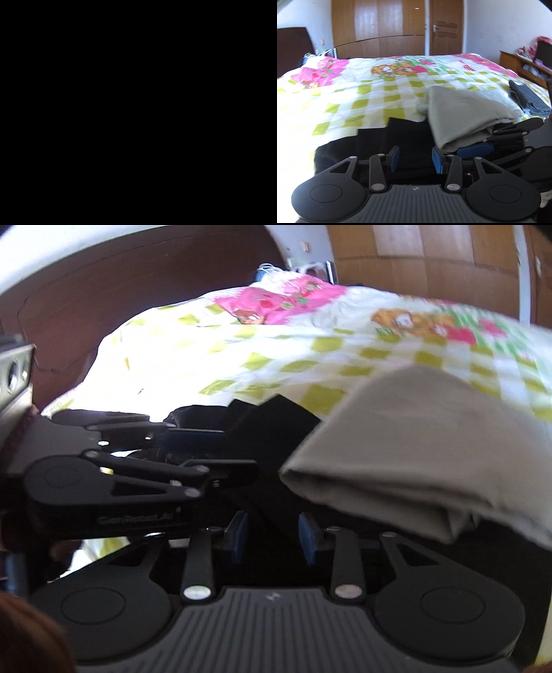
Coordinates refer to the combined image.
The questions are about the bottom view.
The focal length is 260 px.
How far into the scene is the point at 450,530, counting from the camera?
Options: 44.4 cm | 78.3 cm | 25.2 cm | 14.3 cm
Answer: 14.3 cm
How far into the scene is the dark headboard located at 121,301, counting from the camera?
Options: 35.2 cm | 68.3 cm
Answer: 68.3 cm
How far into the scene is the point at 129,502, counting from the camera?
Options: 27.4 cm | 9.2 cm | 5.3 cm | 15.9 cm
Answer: 9.2 cm
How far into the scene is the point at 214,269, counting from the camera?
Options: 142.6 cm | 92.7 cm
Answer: 92.7 cm
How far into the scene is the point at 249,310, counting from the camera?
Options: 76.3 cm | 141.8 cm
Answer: 76.3 cm
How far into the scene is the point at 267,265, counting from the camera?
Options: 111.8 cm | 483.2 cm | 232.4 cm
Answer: 111.8 cm
